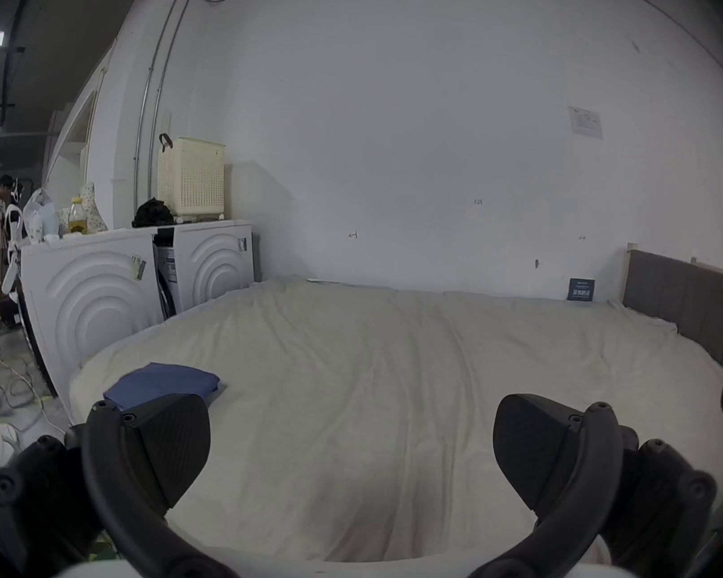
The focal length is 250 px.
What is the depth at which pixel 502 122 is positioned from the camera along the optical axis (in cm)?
97.6

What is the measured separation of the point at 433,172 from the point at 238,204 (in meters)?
1.25

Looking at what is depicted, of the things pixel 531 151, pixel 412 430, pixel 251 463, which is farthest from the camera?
pixel 531 151

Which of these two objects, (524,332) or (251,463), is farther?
(524,332)

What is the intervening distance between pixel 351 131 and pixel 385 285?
2.828ft

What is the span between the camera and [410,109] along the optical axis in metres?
1.09

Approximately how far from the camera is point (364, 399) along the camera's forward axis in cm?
47.4

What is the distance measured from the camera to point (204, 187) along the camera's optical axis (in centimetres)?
121.6

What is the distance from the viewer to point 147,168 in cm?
127.1

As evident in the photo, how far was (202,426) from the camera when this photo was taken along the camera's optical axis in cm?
7.6

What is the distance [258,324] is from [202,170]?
3.490ft

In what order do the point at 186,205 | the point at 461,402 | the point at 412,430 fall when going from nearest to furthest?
the point at 412,430 < the point at 461,402 < the point at 186,205

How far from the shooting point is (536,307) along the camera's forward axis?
97.4 centimetres

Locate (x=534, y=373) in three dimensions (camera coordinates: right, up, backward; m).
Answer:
(0.423, -0.212, -0.518)

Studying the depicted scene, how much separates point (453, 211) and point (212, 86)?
202.6 centimetres

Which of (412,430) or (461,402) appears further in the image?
(461,402)

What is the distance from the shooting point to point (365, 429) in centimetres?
39.7

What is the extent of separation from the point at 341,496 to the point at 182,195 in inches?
57.38

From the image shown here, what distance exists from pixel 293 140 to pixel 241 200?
0.53 meters

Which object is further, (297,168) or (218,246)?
(297,168)

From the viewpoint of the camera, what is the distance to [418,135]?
3.674 feet

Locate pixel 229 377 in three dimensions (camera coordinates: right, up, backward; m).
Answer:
(-0.291, -0.203, -0.501)

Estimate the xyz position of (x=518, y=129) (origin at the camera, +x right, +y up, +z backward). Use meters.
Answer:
(0.809, 0.782, -0.963)
